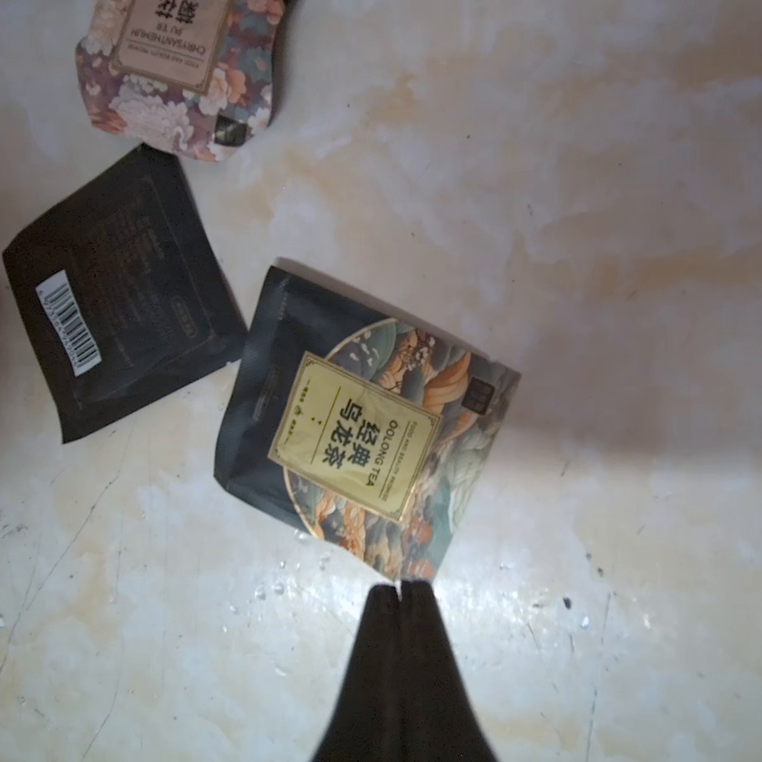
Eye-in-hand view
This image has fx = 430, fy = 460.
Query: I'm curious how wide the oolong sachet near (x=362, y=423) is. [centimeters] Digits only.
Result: 9.1
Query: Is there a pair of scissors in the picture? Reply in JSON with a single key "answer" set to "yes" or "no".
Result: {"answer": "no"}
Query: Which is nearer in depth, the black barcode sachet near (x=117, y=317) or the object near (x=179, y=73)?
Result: object near (x=179, y=73)
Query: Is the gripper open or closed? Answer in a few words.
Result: It looks closed.
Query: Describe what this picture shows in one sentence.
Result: Three tea sachets, one floral, one dark with a barcode and one labelled oolong tea, lie on a cream and tan marbled surface with a dark gripper reaching in from the bottom edge.
